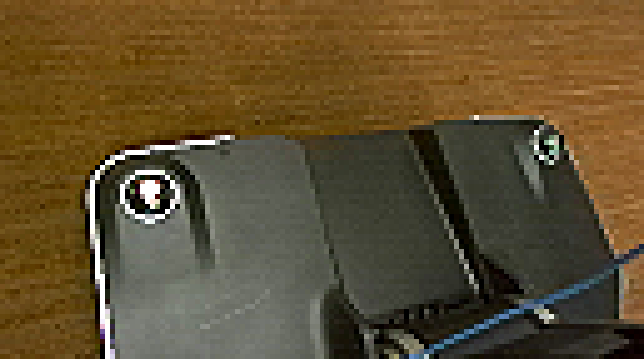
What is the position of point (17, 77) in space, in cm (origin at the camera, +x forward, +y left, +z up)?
(71.6, 46.3, 15.5)

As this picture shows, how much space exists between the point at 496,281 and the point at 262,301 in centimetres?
28.7

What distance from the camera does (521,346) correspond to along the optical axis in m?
0.359

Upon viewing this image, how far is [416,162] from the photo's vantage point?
24.67 inches

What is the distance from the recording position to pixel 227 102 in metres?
0.684

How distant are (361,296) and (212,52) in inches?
18.73

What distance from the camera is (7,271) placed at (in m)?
0.603

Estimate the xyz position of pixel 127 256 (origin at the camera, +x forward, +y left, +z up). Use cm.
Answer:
(43.1, 18.3, -7.3)

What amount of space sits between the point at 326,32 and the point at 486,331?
60.0cm

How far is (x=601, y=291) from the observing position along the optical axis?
585mm

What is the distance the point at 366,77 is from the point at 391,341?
0.479 metres

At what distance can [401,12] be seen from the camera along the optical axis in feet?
2.958

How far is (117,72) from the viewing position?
750 mm

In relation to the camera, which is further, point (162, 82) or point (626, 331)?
point (162, 82)

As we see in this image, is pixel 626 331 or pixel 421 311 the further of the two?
pixel 421 311

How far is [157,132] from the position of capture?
1.993 ft
